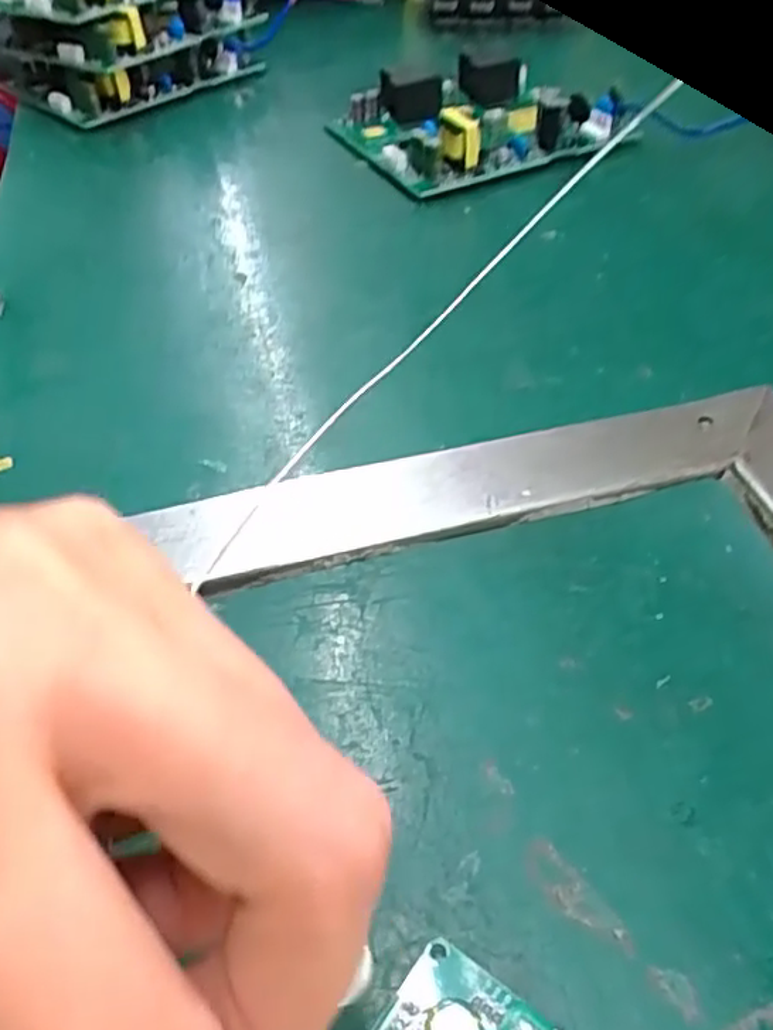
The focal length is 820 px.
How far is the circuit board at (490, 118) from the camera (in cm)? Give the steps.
Opposite edges: (342, 146), (617, 93)
Actual size: about 14.2 cm
Size in the image = sqrt((617 - 342)^2 + (146 - 93)^2) = 280 px
Depth = focal length * actual size / size in the image = 820 * 14.2 / 280 = 41.6 cm
